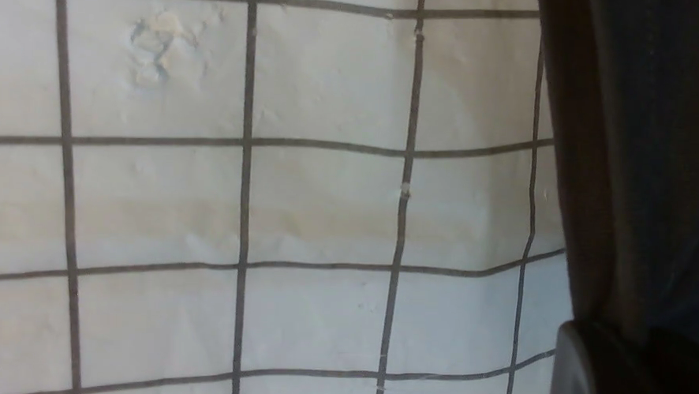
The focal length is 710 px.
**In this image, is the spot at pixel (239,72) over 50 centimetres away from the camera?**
no

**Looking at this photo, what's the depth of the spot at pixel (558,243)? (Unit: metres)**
0.255 metres

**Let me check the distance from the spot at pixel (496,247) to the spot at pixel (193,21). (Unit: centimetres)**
12.6 centimetres

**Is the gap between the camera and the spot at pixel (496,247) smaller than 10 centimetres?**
no

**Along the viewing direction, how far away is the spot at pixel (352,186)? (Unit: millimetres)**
225 millimetres

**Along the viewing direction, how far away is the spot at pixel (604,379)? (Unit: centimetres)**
9.8 centimetres

